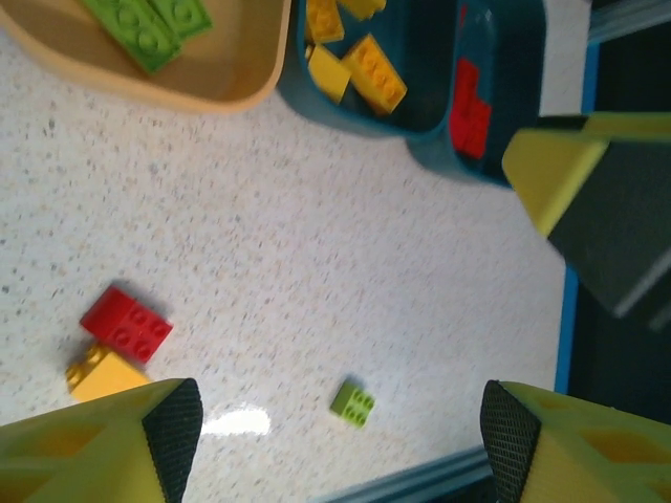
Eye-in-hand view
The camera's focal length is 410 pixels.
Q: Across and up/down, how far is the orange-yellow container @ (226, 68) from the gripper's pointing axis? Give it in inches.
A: 4 in left, then 2 in up
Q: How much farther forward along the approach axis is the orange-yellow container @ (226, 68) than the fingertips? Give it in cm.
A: approx. 27 cm
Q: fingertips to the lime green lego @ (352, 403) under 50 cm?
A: yes
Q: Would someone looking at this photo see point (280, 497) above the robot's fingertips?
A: no
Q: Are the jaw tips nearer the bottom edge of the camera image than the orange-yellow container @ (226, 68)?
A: yes
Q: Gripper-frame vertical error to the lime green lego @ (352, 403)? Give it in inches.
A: 9 in down
